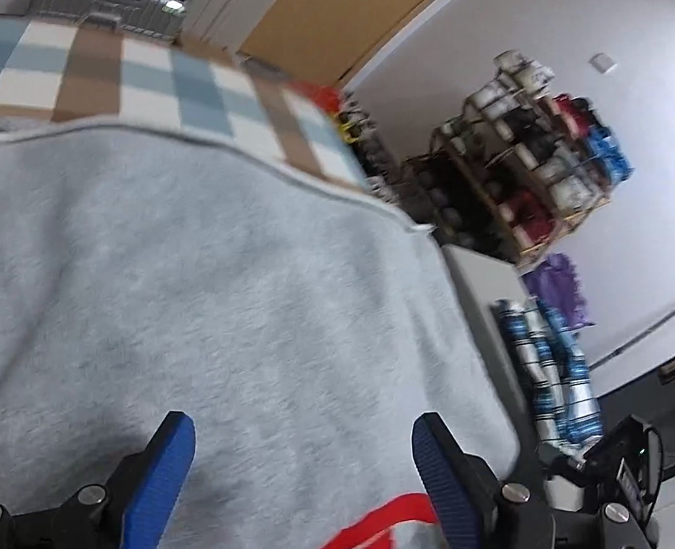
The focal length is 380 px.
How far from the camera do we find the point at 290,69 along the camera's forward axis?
174.6 cm

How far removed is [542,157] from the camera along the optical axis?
3.554 ft

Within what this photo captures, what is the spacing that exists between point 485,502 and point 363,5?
79.15 inches

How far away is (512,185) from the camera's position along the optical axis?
1.19 m

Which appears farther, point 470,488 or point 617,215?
point 617,215

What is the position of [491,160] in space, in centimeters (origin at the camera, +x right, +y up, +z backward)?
(55.4, 41.6, -124.0)

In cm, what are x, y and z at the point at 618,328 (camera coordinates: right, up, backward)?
(102.0, -15.4, -107.7)

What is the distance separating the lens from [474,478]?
0.08 meters

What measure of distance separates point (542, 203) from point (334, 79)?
1327 mm

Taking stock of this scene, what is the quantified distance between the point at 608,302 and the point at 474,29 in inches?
54.08

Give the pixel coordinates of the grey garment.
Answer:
(130,296)

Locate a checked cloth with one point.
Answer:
(68, 67)

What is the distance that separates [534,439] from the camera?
13.19 inches

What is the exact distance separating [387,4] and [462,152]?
958mm

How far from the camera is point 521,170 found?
115.1 centimetres

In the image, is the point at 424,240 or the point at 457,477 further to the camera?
the point at 424,240

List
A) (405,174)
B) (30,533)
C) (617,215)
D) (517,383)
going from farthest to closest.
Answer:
(405,174), (617,215), (517,383), (30,533)

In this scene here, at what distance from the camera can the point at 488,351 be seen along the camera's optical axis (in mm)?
377

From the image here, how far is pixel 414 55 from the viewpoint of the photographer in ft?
5.61

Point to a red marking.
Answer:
[334, 546]
